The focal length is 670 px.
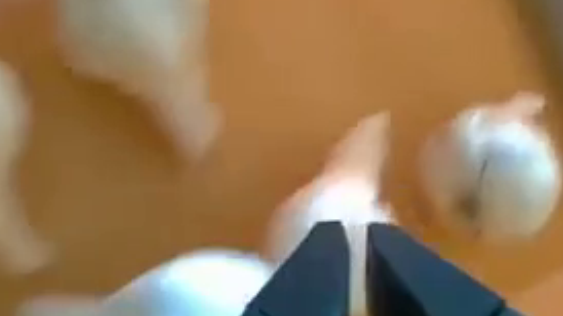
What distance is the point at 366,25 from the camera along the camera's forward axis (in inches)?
9.71

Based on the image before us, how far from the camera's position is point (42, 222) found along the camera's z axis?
0.206 meters

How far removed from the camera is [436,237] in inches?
9.54

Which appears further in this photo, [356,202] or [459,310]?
[356,202]

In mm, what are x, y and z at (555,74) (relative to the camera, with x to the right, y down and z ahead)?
(110, -33, 261)

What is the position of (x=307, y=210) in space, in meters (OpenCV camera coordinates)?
(0.008, 0.015, 0.199)

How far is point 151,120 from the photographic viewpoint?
219 millimetres

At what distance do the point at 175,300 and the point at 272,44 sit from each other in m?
0.102

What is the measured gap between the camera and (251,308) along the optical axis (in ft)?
0.247

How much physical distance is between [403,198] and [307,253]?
15.7 centimetres

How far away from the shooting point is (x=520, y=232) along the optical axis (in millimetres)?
218

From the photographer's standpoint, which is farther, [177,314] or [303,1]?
[303,1]

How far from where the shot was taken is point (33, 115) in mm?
209

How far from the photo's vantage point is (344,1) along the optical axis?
0.805 ft

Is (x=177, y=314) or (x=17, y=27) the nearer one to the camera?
(x=177, y=314)

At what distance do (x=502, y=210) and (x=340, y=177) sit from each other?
0.053 metres

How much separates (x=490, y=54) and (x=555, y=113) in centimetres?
3.6
